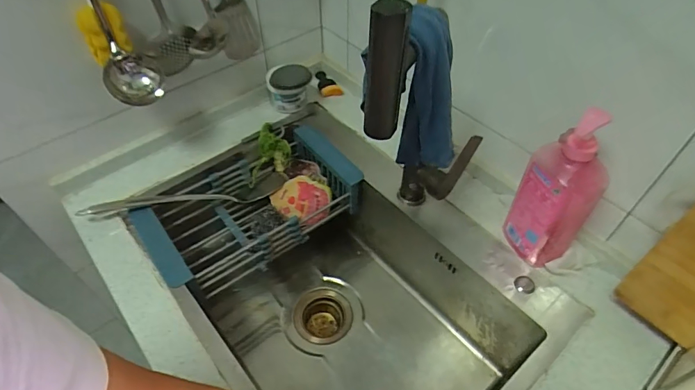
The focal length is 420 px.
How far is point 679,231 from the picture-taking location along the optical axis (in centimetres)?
49.5

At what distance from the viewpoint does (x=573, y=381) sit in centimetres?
54.5

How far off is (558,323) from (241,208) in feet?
1.894

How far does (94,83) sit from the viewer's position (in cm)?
66.0

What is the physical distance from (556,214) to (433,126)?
0.221 m

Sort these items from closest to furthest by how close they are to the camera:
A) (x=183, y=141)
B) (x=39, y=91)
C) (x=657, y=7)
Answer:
(x=657, y=7) → (x=39, y=91) → (x=183, y=141)

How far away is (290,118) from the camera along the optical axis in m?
0.891

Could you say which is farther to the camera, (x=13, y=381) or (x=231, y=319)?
(x=231, y=319)

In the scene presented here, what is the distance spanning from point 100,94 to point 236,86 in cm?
25.6

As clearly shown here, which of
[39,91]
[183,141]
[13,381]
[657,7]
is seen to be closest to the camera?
[13,381]

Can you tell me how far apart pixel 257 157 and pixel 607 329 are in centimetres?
64.0

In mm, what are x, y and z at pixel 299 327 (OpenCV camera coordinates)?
(-90, 252, 804)

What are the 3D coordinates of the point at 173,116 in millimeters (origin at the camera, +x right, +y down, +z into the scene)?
(-331, -150, 804)

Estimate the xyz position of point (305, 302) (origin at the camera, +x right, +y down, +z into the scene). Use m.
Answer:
(-0.084, 0.215, 0.842)

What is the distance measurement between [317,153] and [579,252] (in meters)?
0.477

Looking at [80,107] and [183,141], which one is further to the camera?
[183,141]

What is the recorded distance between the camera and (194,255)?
0.796 meters

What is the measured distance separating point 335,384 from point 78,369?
58.1cm

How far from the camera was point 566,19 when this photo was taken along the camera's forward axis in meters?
0.622

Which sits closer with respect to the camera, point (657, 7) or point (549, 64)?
point (657, 7)

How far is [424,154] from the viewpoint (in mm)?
515

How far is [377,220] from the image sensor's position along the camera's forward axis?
2.761 ft

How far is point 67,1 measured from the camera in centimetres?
57.0
